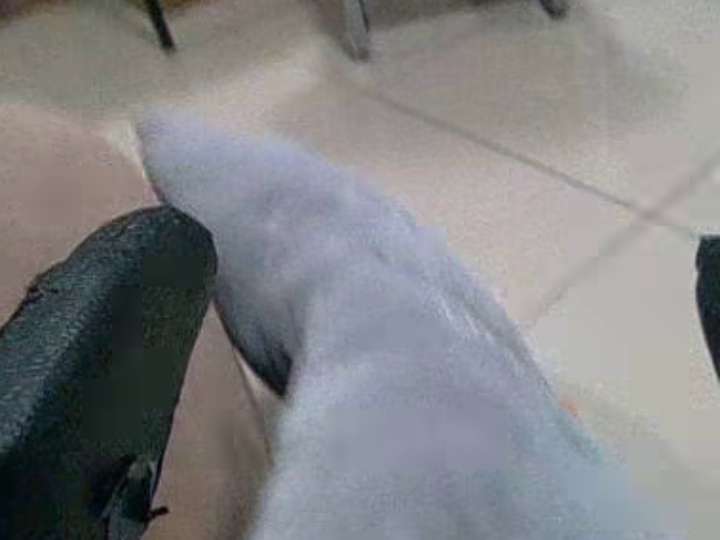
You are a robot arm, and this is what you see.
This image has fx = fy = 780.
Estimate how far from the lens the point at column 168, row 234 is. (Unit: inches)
That's 3.7 inches.
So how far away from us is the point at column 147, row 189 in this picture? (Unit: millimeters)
Approximately 467 millimeters.
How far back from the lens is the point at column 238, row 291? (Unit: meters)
Its depth is about 0.411 meters.
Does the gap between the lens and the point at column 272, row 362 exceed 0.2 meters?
Yep.
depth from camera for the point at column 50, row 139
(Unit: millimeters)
Close to 497 millimeters.
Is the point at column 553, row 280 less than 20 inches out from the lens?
Nope.
